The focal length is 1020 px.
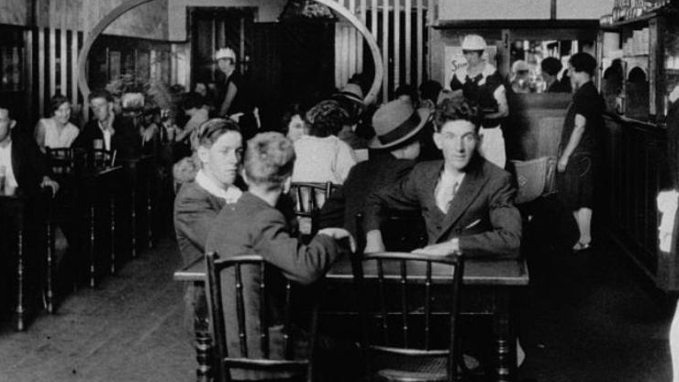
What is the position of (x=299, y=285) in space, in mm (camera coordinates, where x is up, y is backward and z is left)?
(-334, -3641, 141)

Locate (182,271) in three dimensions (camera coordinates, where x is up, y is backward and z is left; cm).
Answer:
(-30, -386, 59)

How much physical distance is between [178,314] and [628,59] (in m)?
4.84

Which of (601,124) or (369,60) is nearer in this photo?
(601,124)

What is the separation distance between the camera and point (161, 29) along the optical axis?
14490 millimetres

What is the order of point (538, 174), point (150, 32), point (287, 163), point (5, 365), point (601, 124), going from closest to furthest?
point (287, 163), point (5, 365), point (538, 174), point (601, 124), point (150, 32)

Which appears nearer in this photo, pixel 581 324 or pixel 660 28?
pixel 581 324

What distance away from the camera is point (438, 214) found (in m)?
4.37

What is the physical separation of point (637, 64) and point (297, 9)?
6.91 m

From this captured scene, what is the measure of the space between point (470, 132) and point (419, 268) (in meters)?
0.71

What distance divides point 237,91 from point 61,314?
4583mm

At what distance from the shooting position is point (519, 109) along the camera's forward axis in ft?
31.6

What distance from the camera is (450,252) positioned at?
4054 mm

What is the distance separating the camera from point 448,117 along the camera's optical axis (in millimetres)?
4269

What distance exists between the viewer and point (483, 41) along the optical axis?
868 cm

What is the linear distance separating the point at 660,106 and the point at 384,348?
497 cm

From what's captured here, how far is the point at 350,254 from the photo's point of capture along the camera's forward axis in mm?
3922

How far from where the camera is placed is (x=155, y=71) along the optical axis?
1397cm

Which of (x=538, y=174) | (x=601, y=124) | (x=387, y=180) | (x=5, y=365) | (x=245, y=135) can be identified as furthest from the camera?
(x=245, y=135)

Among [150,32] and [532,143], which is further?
[150,32]

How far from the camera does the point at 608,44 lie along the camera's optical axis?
33.1ft

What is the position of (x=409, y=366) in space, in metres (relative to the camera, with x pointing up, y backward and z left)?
(-0.65, -3.80, -0.26)

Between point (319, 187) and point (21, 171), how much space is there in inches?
91.5
